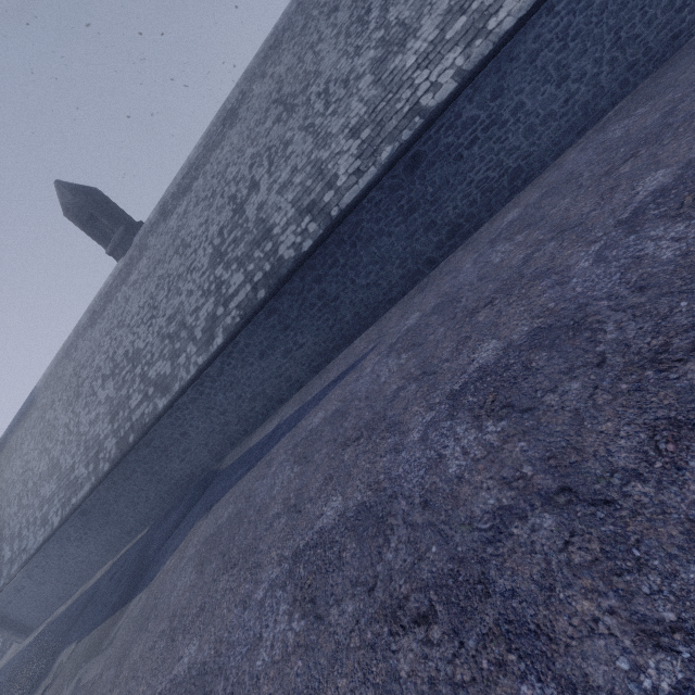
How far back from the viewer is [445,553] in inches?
131

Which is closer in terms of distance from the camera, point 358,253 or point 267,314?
point 358,253

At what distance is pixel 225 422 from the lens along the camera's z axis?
1250cm

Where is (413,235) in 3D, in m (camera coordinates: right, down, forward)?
(1.77, -3.03, 9.38)

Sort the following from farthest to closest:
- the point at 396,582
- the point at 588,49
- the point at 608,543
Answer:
the point at 588,49, the point at 396,582, the point at 608,543

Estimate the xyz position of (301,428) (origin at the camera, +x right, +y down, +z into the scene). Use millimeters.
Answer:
(-1187, 2081, 8938)

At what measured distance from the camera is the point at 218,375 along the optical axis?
11.7 metres

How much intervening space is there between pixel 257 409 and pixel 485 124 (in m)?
10.6

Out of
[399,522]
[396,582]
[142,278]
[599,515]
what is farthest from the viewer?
[142,278]

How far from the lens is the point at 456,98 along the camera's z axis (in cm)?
804

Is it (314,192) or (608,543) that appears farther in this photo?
(314,192)

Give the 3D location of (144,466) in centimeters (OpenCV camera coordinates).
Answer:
(-796, 468, 1366)

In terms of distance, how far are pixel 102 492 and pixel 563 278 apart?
17.7 meters

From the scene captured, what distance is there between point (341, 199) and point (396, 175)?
1.52m

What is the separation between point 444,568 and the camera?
3.23 meters

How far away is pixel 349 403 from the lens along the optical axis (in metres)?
7.69

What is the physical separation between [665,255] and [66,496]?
20924 mm

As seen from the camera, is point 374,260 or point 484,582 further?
point 374,260

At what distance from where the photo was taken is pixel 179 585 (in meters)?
7.80

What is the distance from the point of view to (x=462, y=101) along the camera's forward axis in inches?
317

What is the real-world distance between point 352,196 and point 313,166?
2.04 m

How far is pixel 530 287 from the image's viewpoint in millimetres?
5418

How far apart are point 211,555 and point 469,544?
6.65m
